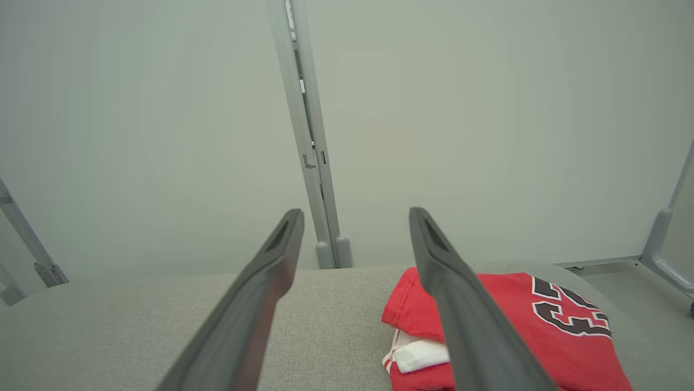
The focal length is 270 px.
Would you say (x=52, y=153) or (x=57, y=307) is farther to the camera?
(x=52, y=153)

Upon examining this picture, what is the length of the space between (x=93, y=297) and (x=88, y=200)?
1.456 feet

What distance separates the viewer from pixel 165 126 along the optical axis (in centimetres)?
65.2

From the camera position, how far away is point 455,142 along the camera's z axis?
0.645 m

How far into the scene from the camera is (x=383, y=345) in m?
0.305

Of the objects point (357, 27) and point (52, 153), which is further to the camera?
point (52, 153)

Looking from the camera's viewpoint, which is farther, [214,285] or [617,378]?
[214,285]

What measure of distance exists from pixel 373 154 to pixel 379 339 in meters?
0.441

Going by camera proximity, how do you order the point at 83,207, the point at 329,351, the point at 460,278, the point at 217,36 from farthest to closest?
the point at 83,207
the point at 217,36
the point at 329,351
the point at 460,278

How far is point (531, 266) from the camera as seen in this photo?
422mm

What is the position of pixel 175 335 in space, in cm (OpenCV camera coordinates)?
(-23.1, 19.2, 34.8)

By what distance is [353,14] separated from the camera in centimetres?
55.7

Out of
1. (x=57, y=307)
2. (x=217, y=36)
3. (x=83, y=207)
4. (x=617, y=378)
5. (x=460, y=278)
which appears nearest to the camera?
(x=460, y=278)

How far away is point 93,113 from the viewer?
2.118ft

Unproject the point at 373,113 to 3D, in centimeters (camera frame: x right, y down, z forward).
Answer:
(5.8, -18.3, 62.9)

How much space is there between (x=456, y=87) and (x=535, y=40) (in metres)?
0.183

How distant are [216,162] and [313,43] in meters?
0.373

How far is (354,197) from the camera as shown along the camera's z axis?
711mm

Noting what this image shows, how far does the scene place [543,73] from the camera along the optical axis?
584 mm

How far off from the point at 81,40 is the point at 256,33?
1.387 ft

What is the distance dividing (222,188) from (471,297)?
29.01 inches

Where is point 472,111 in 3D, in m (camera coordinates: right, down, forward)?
(0.285, -0.186, 0.618)

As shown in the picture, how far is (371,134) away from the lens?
64.6 centimetres
